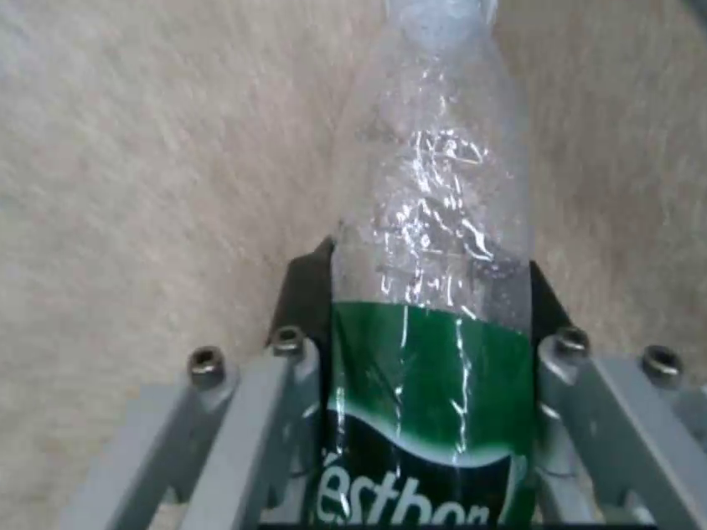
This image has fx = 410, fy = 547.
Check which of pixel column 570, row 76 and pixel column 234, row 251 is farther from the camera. pixel column 570, row 76
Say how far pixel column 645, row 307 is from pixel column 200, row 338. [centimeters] 16.3
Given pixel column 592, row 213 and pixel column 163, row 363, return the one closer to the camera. pixel column 163, row 363
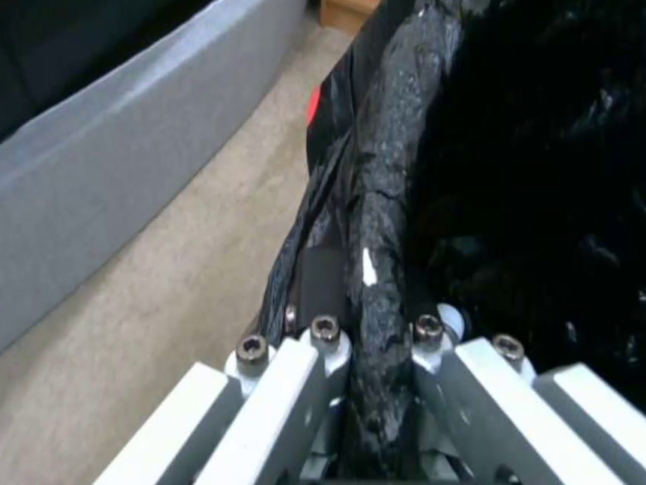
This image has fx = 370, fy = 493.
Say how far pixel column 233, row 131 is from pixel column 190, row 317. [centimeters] 29.9
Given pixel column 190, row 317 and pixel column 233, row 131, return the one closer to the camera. pixel column 190, row 317
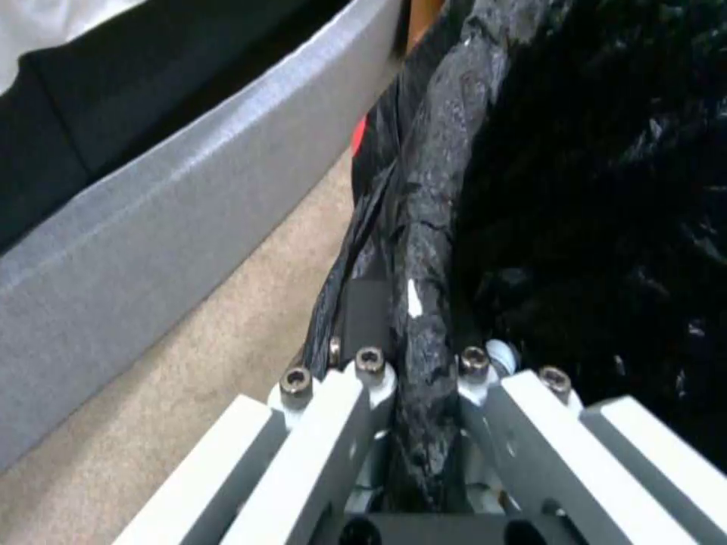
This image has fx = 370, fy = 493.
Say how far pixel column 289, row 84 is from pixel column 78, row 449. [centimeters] 43.4
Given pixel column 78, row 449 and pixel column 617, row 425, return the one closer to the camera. pixel column 617, row 425
